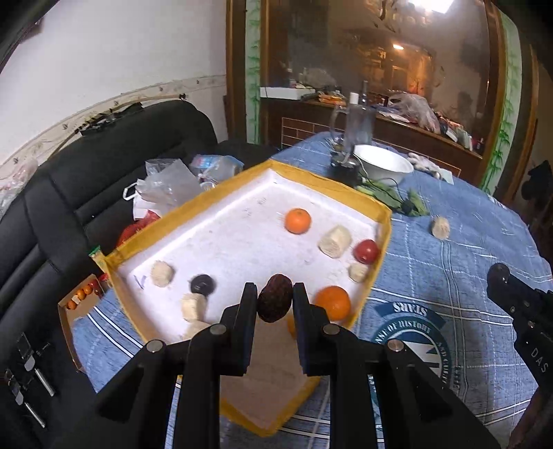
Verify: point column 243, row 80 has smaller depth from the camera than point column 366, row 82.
no
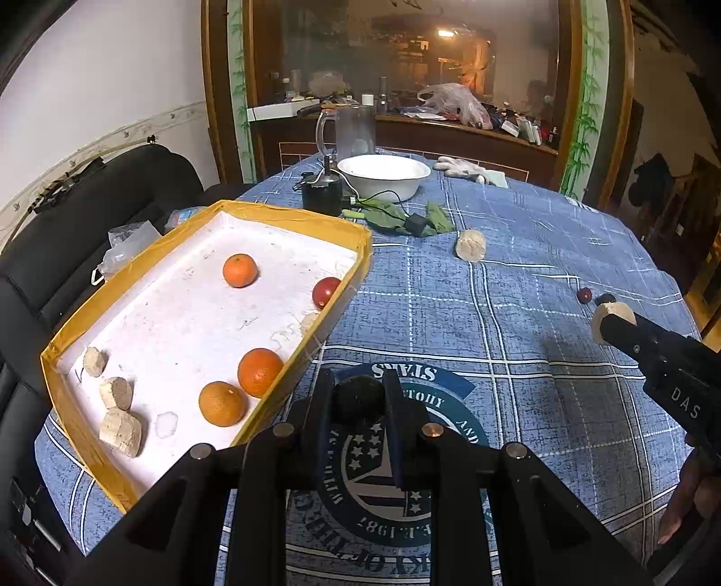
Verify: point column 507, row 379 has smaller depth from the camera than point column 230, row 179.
yes
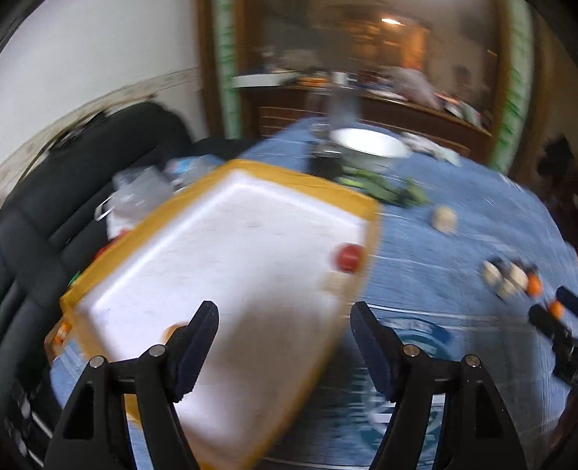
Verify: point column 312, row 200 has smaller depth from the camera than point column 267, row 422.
no
